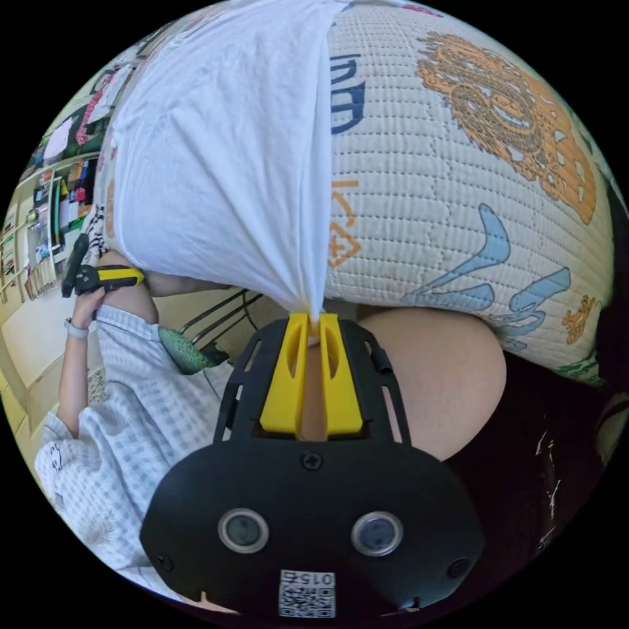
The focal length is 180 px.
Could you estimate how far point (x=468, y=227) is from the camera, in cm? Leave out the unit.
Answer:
7.4
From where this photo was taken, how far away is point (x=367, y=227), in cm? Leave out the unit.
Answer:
9.9
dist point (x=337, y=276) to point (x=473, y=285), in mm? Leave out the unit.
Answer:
93
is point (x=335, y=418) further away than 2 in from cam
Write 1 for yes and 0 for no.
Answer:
1
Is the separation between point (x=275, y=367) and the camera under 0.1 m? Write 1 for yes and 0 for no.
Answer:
1
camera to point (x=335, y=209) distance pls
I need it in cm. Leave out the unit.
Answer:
10.1
